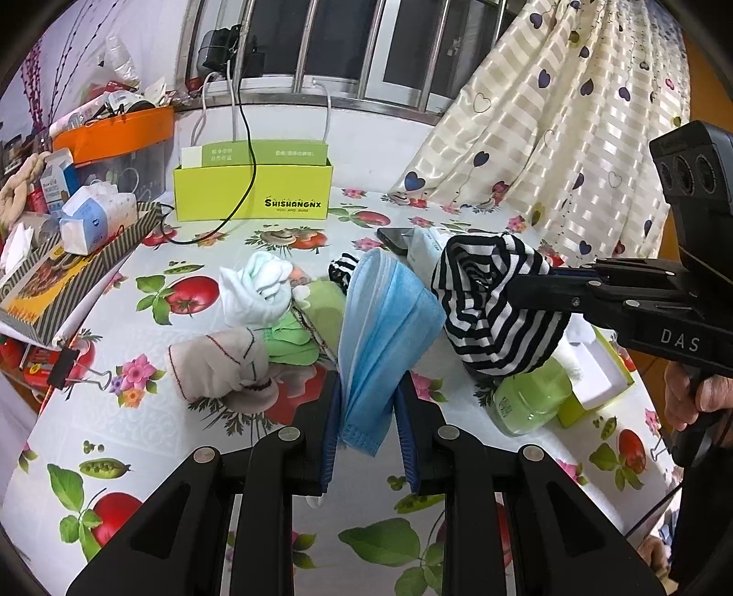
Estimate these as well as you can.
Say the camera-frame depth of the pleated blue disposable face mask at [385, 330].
Around 0.113 meters
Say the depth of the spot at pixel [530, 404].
Around 0.179 meters
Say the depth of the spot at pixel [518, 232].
Around 0.553 meters
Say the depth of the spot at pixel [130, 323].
Around 0.219 meters
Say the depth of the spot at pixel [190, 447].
Around 0.154 meters
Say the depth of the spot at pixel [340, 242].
Around 0.409 meters
